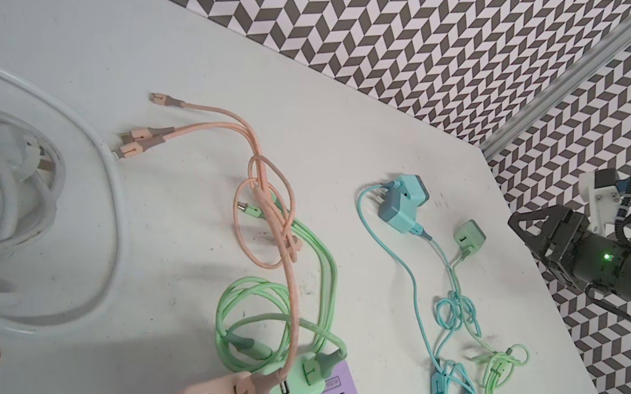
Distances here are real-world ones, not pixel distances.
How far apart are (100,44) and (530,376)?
0.633 meters

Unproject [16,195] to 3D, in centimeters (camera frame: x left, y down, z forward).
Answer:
(16.6, 0.2, 27.1)

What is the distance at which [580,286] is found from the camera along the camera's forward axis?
16.04 inches

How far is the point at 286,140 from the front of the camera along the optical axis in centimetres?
49.8

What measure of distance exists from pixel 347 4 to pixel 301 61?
10.9cm

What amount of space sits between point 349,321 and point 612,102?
2.383ft

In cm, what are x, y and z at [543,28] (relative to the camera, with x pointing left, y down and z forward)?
(-42.4, -29.4, 67.6)

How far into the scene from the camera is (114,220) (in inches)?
12.98

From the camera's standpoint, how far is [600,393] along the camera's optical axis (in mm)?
655

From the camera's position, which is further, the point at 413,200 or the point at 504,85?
the point at 504,85

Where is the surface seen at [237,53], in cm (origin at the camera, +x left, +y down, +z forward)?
(8.7, -16.5, 54.2)

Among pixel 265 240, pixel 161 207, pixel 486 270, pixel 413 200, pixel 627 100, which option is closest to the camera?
pixel 161 207

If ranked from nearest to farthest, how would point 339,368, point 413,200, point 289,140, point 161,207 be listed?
1. point 339,368
2. point 161,207
3. point 289,140
4. point 413,200

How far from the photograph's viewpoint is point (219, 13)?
0.571 m

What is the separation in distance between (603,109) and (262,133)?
0.709 meters

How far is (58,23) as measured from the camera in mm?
416

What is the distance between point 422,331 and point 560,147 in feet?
2.005

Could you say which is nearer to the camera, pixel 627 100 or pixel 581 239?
pixel 581 239

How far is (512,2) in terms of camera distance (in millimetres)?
622

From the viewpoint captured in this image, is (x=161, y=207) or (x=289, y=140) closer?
(x=161, y=207)

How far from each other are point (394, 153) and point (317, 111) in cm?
14.4

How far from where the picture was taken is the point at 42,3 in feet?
1.374

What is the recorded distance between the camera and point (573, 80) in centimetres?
77.0
